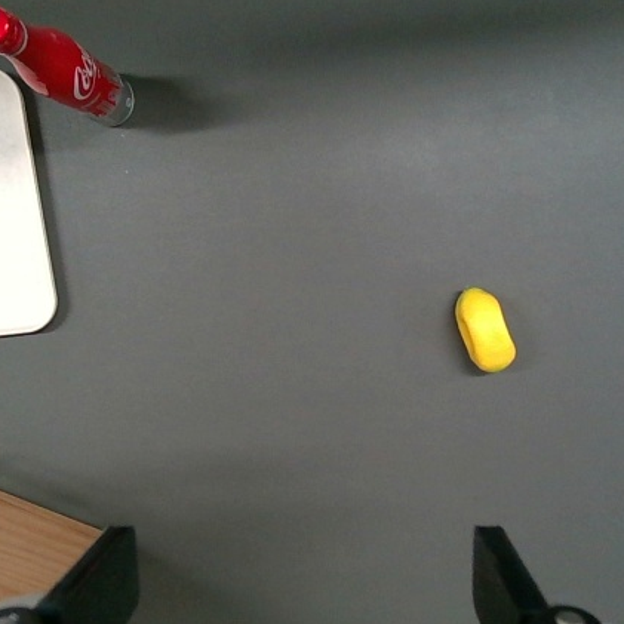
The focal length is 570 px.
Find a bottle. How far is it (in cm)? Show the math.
Location: (49, 60)
Opposite edges: (34, 88), (72, 38)
Span in the image = sqrt((72 - 34)^2 + (88 - 38)^2) = 63 px
True span ≈ 5.0 cm
Depth = focal length * true span / span in the image = 570 * 5.0 / 63 = 45.2 cm
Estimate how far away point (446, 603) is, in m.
0.634
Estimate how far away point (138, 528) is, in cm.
63.1
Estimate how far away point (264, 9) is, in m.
0.553
